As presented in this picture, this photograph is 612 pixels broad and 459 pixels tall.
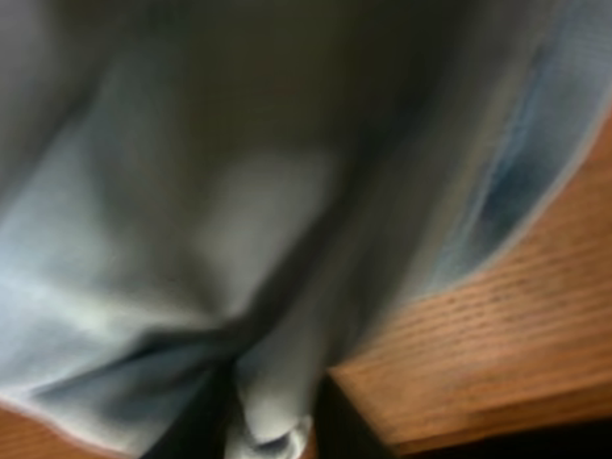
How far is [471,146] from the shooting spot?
0.073 metres

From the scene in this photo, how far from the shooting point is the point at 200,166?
77mm

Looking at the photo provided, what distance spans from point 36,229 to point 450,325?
9.6cm

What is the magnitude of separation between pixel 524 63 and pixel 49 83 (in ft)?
0.244

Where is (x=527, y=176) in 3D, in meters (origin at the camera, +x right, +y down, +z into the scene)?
(0.039, -0.009, 0.079)

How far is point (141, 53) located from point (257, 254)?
0.044 m

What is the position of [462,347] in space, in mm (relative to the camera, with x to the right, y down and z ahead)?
(40, 31, 114)

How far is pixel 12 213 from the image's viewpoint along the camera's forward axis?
3.14 inches

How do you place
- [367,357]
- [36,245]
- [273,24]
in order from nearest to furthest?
[273,24] < [36,245] < [367,357]

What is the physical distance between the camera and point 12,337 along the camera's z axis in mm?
96

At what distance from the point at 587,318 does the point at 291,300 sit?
71 millimetres

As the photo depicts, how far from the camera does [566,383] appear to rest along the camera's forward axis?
4.94 inches

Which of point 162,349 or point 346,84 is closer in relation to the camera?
point 346,84

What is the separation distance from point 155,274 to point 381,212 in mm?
49

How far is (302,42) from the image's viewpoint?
6.4 cm

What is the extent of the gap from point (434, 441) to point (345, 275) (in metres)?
0.077

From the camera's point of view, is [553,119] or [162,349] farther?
[162,349]

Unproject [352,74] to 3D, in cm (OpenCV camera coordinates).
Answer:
(0.7, -2.4, 6.8)

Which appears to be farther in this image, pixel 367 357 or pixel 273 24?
pixel 367 357

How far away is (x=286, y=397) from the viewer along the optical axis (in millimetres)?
97

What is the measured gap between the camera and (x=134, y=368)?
10.5cm

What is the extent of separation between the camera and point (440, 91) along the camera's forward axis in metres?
0.069

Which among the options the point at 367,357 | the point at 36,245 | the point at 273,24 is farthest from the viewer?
the point at 367,357
